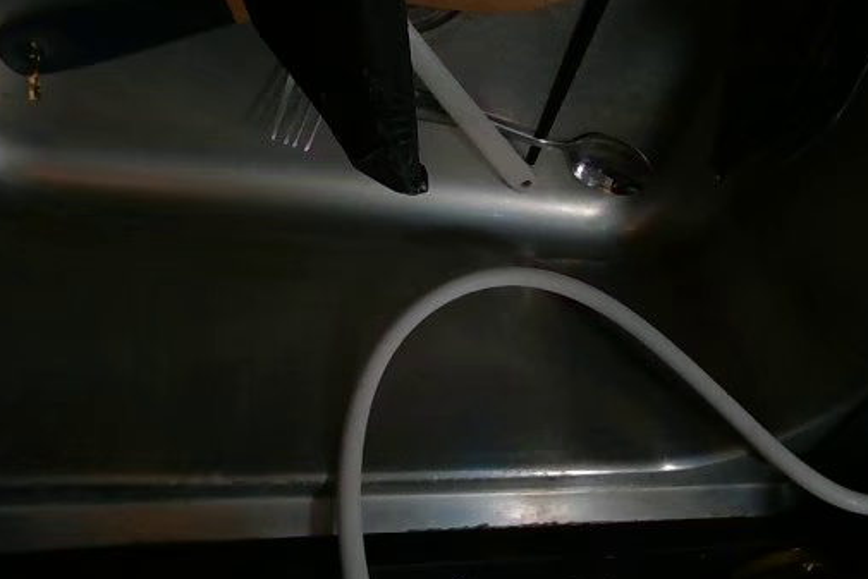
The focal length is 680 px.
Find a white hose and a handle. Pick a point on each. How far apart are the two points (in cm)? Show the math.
White hose: pixel (856, 502), depth: about 35.9 cm
Handle: pixel (66, 38), depth: about 34.2 cm
Gap across the image: about 47.4 cm
Depth gap = 35.9 - 34.2 = 1.7 cm
Total distance = sqrt(gap across the image^2 + depth gap^2) = sqrt(47.4^2 + 1.7^2) = 47.4 cm
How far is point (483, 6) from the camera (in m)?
0.37
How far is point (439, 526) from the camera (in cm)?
33.0
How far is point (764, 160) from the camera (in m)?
0.10
